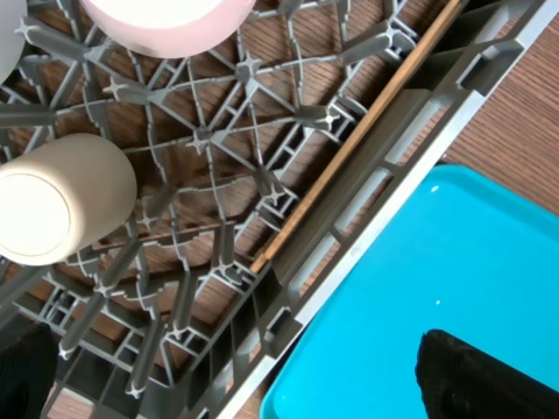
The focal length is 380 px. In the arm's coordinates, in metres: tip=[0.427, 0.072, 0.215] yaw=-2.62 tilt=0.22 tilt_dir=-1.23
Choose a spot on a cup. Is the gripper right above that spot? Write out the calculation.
Cup: pixel (52, 198)
Spot straight below the gripper: (226, 191)
Error right in the picture ≈ -0.091 m
Error up in the picture ≈ 0.015 m
Picture right, in the arm's axes = (cos(yaw), sin(yaw)) = (cos(-2.62), sin(-2.62)) = (-0.867, -0.498)
Picture up, in the arm's axes = (-sin(yaw), cos(yaw)) = (0.498, -0.867)
Move = error right × picture right + error up × picture up = -0.091 × (-0.867, -0.498) + 0.015 × (0.498, -0.867) = (0.086, 0.032) m
Target = tip + move = (0.427, 0.072) + (0.086, 0.032) = (0.513, 0.104) m
Distance to move = √(0.086² + 0.032²) = 0.092 m
Lined up (within 0.02 m)? 0.092 ≥ 0.02, so no
